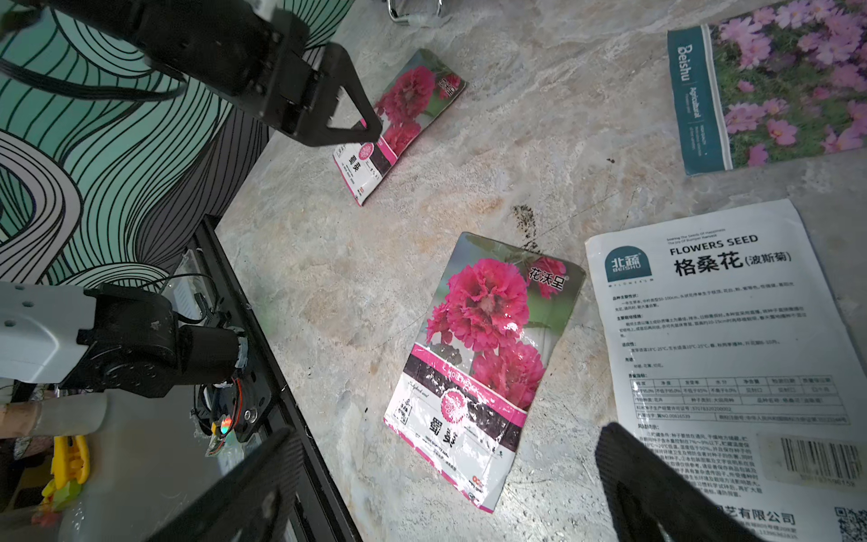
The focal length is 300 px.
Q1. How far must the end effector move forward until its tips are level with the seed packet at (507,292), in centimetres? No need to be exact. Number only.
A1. 15

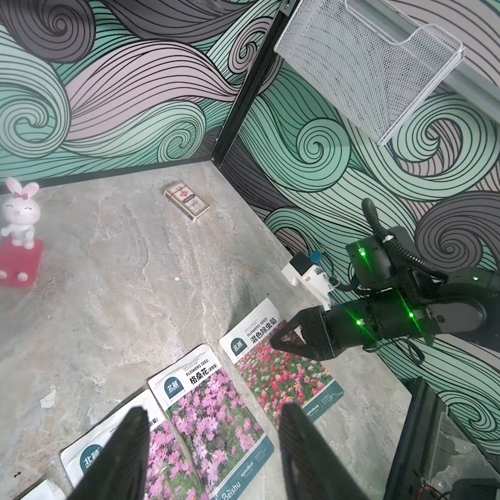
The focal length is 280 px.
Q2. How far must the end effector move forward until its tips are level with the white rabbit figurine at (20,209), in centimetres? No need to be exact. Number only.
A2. 28

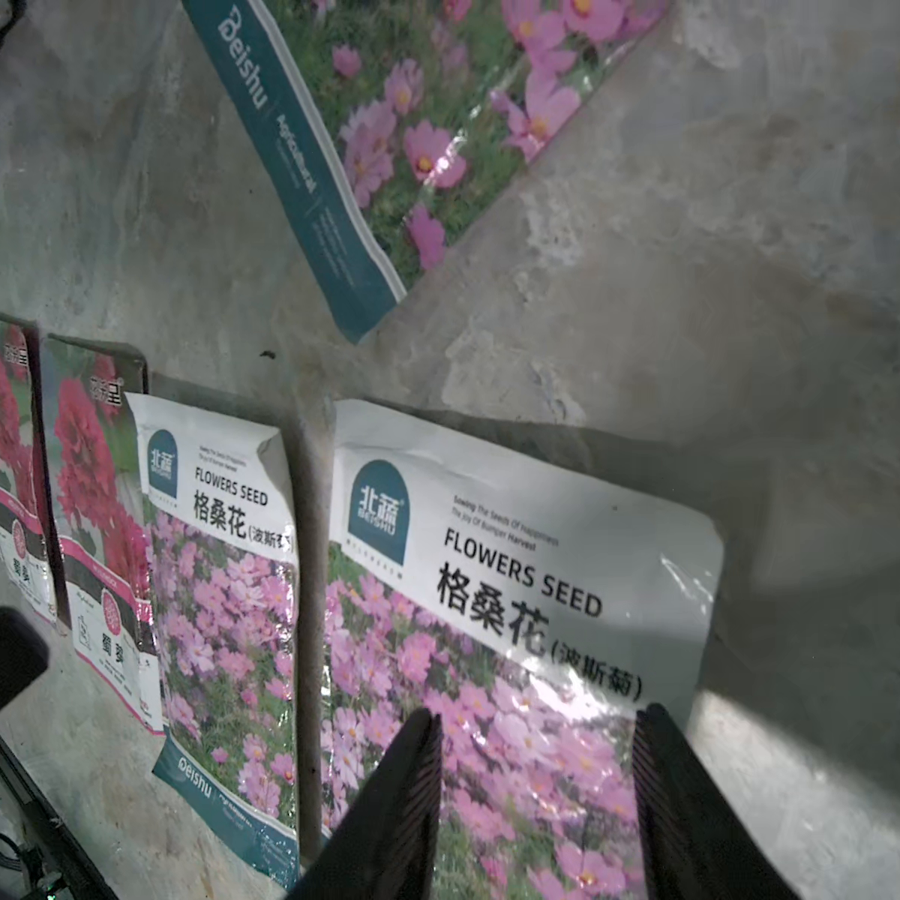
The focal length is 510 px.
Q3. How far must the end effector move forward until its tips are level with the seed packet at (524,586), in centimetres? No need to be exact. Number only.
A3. 3

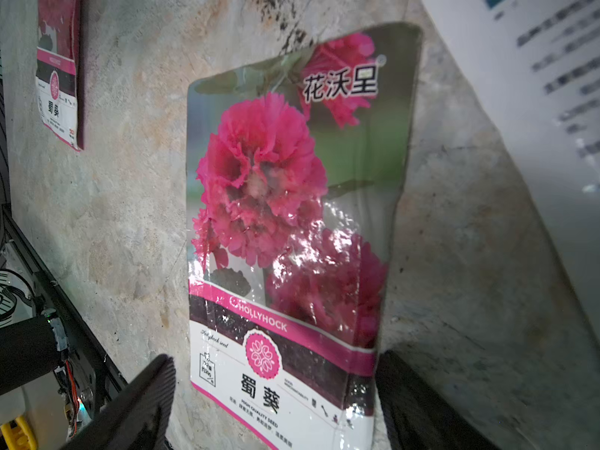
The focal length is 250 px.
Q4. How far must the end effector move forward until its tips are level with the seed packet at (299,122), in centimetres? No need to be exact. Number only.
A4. 4

